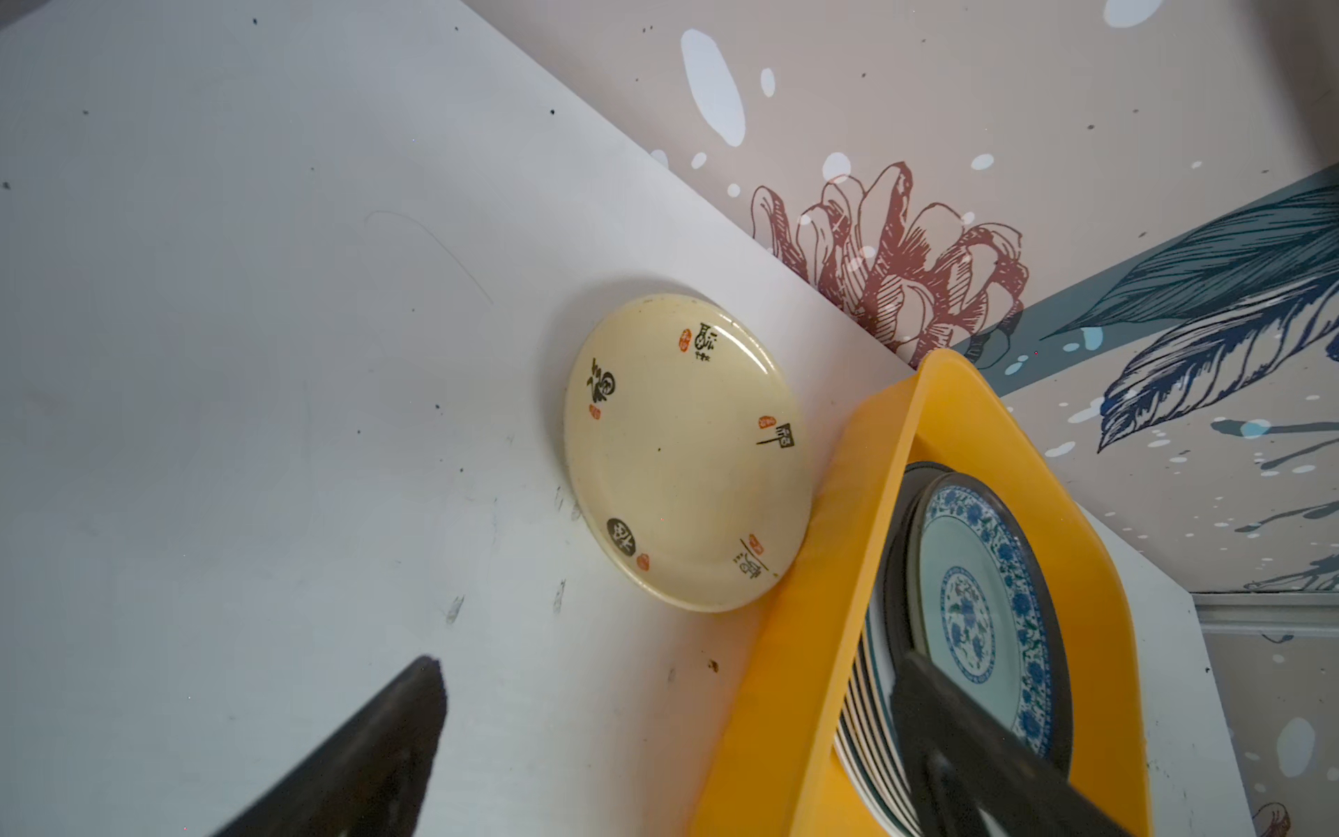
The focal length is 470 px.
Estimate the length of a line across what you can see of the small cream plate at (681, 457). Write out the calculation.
Actual size ≈ 14.9 cm
Edge pixels: (614, 310), (758, 598)
Apparent size = √((758 − 614)² + (598 − 310)²) = 322 px
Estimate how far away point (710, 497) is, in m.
0.248
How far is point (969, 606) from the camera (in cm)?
25.6
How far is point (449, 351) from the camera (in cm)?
20.0
